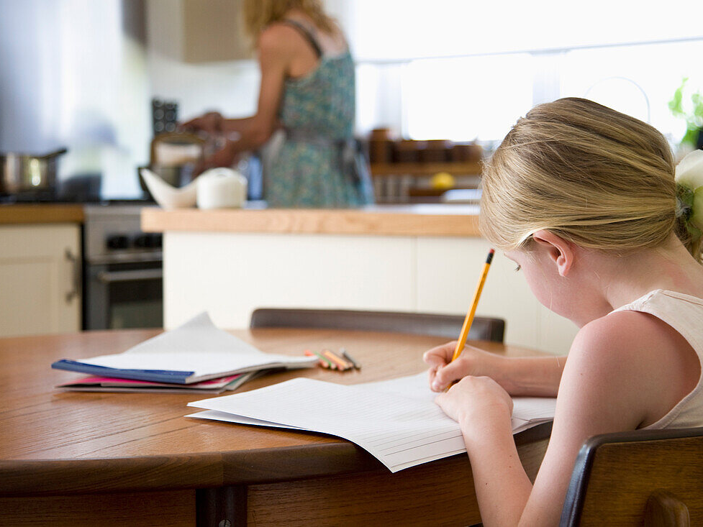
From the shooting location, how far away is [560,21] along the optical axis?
6174 millimetres

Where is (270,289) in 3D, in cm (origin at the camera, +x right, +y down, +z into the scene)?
(-22, 7, 215)

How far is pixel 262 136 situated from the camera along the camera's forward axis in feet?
7.98

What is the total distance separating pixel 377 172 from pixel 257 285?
4728mm

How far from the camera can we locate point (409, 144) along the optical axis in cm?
688

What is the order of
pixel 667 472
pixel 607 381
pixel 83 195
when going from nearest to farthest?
pixel 667 472 → pixel 607 381 → pixel 83 195

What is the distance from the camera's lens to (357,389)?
0.91 m

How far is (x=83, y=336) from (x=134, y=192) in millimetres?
2683

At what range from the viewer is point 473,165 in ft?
21.3

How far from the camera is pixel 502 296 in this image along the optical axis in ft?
5.98

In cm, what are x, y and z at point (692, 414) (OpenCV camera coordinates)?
(31, 14, 71)

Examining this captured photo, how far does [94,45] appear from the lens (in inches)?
152

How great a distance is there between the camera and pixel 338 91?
2.52 metres

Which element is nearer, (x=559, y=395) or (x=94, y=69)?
(x=559, y=395)

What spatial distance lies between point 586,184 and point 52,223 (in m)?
2.60

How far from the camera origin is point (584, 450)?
55cm

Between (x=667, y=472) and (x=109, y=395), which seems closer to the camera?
(x=667, y=472)

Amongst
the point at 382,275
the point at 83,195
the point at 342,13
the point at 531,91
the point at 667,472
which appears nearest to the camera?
the point at 667,472

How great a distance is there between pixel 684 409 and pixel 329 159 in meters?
2.02

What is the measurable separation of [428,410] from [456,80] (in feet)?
22.1

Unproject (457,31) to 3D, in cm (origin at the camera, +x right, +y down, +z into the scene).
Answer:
(87, -189, 644)

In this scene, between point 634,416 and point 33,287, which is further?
point 33,287

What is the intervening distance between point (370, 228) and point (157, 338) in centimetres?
90
